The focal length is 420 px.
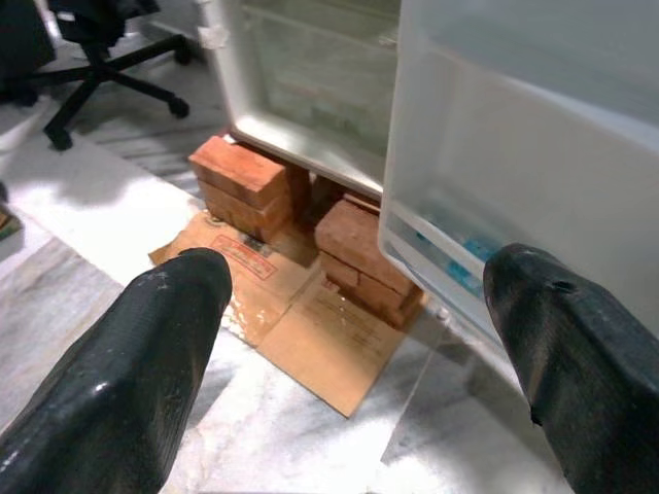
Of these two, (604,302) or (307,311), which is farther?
(307,311)

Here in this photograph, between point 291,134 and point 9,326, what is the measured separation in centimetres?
75.6

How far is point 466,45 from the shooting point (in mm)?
363

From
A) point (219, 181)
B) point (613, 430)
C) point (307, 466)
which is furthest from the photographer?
point (219, 181)

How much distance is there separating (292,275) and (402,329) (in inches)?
10.88

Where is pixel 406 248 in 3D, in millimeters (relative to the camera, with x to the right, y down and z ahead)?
(107, 2, 591)

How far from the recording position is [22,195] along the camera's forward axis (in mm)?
1153

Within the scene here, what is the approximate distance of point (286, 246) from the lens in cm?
101.6

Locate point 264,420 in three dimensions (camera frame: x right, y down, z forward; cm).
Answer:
(-12.7, 33.1, 79.1)

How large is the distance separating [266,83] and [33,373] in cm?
77.1

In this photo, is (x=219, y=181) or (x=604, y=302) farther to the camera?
(x=219, y=181)

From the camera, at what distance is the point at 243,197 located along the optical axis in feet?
2.999

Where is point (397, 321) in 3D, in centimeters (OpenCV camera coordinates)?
(14.0, 15.6, 86.8)

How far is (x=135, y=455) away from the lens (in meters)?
0.061

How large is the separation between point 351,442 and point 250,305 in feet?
1.170

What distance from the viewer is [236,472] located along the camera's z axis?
74.2cm

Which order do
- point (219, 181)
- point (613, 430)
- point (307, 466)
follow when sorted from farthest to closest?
1. point (219, 181)
2. point (307, 466)
3. point (613, 430)

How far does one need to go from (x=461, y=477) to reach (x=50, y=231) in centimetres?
111.0

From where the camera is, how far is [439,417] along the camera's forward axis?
0.783m

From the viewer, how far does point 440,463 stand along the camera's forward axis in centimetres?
73.7

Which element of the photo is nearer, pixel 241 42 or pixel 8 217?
pixel 241 42

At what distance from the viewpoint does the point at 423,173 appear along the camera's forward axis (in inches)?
19.92

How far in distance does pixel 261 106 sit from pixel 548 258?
90.7 cm
